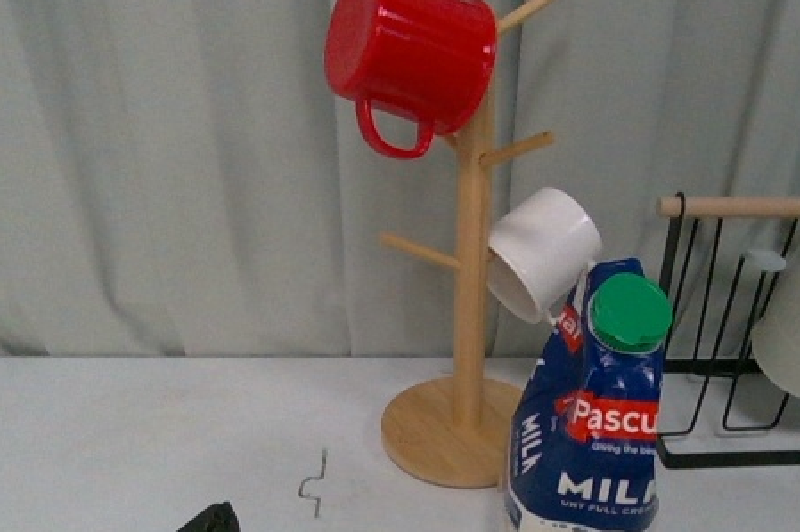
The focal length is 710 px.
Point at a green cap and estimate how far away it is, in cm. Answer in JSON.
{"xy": [633, 315], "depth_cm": 27.0}
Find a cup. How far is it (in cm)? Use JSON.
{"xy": [410, 47], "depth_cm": 35.0}
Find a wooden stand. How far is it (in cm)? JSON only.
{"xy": [446, 426], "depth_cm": 52.6}
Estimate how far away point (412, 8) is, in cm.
34.7
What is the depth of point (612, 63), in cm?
47.0
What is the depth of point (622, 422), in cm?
27.7
